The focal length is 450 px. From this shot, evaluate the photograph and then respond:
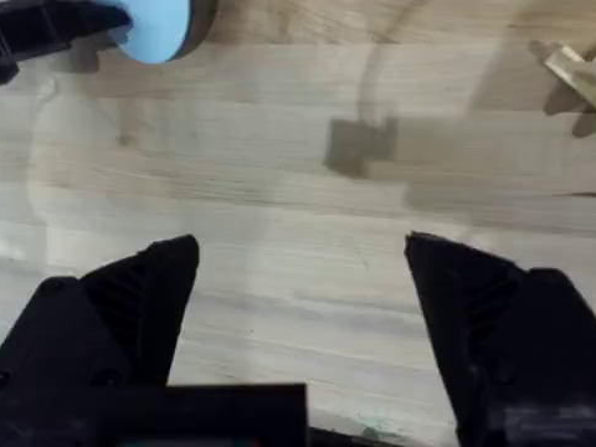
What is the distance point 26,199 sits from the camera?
0.48 metres

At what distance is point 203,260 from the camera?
0.45 m

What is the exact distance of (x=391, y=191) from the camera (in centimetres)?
36.9

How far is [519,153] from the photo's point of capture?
1.090 ft

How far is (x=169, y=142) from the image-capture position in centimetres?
41.0

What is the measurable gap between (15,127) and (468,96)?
425 mm

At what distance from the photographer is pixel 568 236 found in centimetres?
34.3

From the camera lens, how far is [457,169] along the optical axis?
1.143 ft

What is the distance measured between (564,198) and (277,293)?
0.25 m

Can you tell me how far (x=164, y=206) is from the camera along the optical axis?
0.44 m

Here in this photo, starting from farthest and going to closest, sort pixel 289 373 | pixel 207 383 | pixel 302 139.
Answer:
pixel 207 383, pixel 289 373, pixel 302 139

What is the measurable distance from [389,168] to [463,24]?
0.377ft

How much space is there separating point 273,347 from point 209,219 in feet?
0.47

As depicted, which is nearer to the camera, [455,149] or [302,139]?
[455,149]

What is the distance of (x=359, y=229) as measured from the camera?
0.39 metres

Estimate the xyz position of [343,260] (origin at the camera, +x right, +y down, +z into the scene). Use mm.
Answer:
(40, 32, 403)

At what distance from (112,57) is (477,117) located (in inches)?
12.17

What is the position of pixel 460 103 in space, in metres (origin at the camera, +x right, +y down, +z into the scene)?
(0.119, -0.088, 0.332)

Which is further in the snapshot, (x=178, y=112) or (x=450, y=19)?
(x=178, y=112)

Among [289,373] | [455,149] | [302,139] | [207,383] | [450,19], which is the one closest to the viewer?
[450,19]

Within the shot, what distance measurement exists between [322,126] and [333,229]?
0.09 m

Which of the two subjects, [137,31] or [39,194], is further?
[39,194]

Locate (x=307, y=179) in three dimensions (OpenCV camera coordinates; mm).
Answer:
(8, -38, 386)
